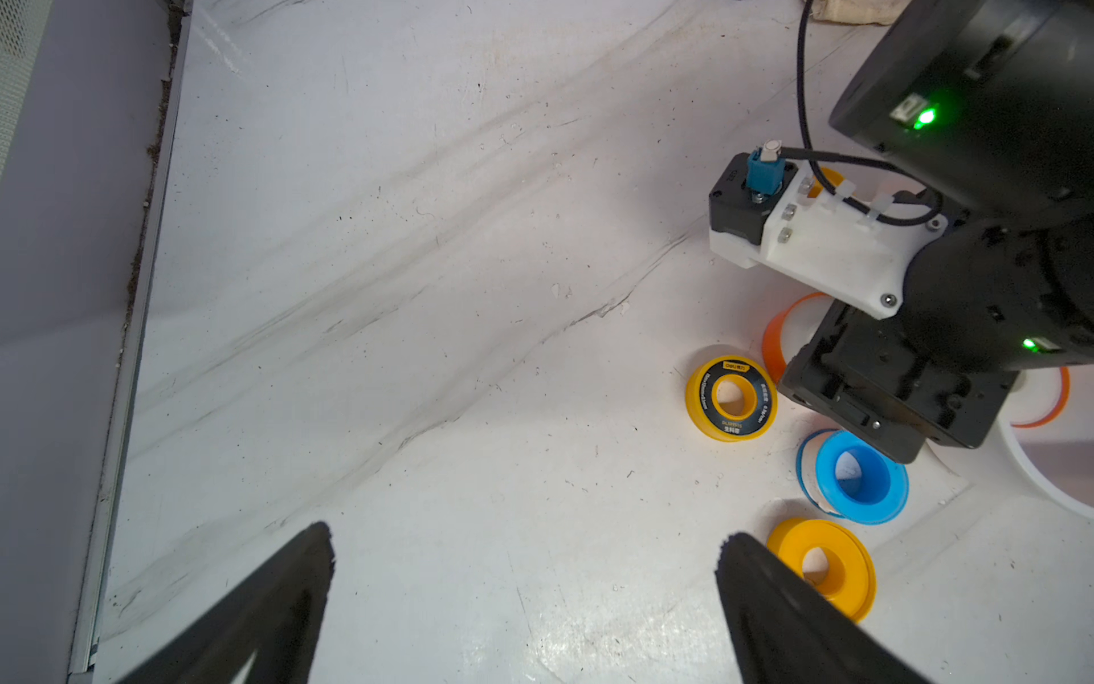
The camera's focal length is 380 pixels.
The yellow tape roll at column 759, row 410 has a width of 5.9 centimeters.
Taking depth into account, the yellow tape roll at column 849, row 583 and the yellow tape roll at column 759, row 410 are 10.4 centimeters apart.
